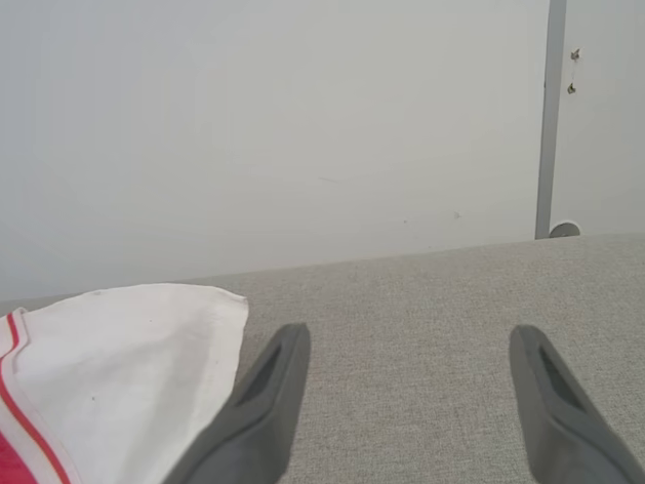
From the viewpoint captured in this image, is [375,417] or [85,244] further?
[85,244]

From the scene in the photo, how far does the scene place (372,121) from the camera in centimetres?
55.5

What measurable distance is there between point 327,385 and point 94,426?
121mm

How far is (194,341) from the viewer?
286mm

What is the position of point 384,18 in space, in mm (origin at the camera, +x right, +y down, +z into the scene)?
(62, -222, 505)

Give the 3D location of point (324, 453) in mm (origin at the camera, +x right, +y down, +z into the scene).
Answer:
(2, 109, 264)

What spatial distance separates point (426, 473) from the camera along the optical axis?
244mm

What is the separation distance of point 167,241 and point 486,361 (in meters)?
0.436

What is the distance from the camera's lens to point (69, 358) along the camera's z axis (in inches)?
10.63

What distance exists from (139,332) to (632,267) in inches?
13.90

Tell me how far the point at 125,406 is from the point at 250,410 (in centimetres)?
20.0

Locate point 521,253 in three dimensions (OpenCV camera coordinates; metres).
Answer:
(0.169, 0.010, 0.414)

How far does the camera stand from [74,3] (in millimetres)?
510

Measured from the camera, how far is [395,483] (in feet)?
0.794

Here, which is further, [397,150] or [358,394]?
[397,150]

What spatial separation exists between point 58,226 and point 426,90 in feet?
1.436

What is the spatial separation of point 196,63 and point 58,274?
1.014ft

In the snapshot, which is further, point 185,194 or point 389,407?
point 185,194

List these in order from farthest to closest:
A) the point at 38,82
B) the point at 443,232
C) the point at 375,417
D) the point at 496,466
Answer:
the point at 443,232 > the point at 38,82 > the point at 375,417 > the point at 496,466

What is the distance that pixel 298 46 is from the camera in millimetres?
522

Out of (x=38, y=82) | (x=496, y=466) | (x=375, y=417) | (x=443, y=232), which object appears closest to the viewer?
(x=496, y=466)

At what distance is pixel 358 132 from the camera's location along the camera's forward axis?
1.842 ft

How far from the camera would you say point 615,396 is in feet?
0.860
